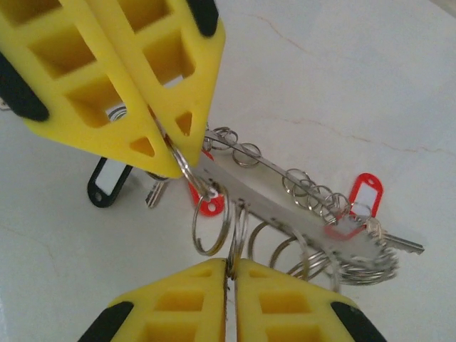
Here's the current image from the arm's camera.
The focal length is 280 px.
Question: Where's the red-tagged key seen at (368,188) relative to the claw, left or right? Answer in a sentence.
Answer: Measured against the claw, the red-tagged key seen at (368,188) lies right.

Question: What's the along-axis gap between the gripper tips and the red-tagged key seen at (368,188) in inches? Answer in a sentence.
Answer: The fingertips would draw even with the red-tagged key seen at (368,188) after a forward move of 4.8 inches.

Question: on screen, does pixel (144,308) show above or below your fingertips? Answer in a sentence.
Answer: Pixel (144,308) appears below the fingertips in the image.

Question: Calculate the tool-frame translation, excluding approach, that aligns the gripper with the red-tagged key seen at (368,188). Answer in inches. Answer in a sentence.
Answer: Aligning the claw with the red-tagged key seen at (368,188) in the tool frame takes 4.3 inches to the right and 1.5 inches down.

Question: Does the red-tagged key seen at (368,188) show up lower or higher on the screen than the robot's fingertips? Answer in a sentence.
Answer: In the image, the red-tagged key seen at (368,188) appears higher than the robot's fingertips.

